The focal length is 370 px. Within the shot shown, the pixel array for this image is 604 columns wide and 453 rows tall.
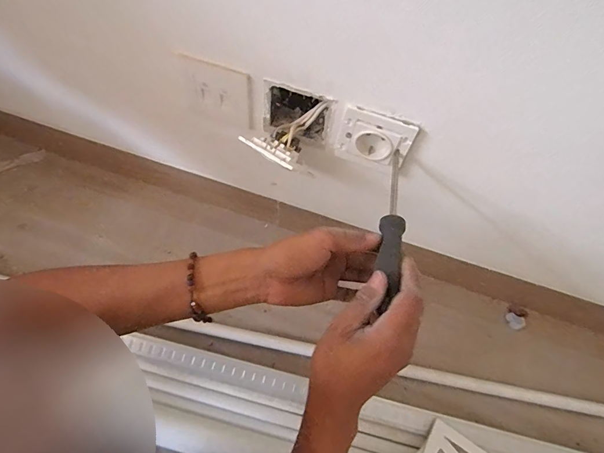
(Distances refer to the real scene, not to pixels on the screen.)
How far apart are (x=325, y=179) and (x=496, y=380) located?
1.434 feet

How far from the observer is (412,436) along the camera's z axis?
21.67 inches

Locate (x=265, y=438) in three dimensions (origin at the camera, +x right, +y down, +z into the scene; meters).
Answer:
(-0.052, 0.304, 0.536)

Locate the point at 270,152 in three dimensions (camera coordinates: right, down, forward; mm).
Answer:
(-37, -88, 446)

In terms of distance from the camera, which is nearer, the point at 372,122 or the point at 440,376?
the point at 372,122

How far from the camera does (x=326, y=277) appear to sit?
39.7cm

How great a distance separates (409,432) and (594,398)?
1.084ft

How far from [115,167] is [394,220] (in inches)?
23.78

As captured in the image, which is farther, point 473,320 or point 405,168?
point 473,320

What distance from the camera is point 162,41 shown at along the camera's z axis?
503 mm

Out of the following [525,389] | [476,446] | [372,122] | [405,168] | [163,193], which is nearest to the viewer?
[372,122]

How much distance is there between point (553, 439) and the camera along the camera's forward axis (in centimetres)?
57.4

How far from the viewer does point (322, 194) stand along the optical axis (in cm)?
59.0

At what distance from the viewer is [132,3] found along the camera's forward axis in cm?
45.2

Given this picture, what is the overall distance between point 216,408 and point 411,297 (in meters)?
0.40

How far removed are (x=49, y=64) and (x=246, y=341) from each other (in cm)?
51.6

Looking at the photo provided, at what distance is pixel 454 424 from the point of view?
56.1cm

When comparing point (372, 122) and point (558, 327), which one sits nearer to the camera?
point (372, 122)

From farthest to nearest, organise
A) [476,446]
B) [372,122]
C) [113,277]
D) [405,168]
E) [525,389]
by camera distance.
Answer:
[525,389], [476,446], [405,168], [372,122], [113,277]

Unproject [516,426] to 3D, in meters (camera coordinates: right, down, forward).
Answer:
(0.337, 0.314, 0.582)

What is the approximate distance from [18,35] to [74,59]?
7.0cm

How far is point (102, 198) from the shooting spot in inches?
28.87

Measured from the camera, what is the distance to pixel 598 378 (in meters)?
0.63
